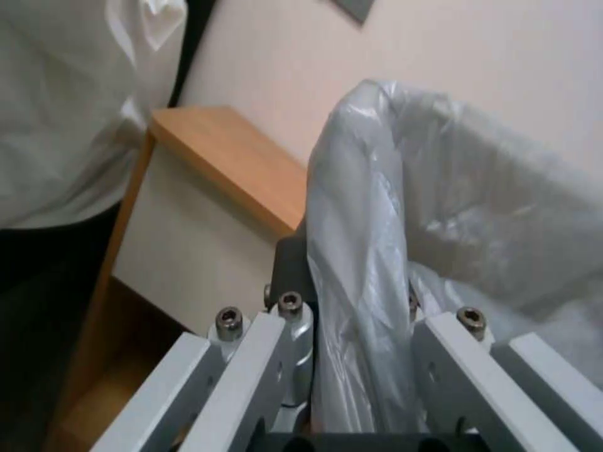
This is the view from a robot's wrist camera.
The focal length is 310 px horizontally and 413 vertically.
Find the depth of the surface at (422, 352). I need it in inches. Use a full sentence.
From the viewpoint of this photo, the surface at (422, 352) is 3.5 inches away.
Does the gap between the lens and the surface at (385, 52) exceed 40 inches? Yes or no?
No.
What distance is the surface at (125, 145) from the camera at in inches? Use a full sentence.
The distance between the camera and the surface at (125, 145) comes out to 16.7 inches.
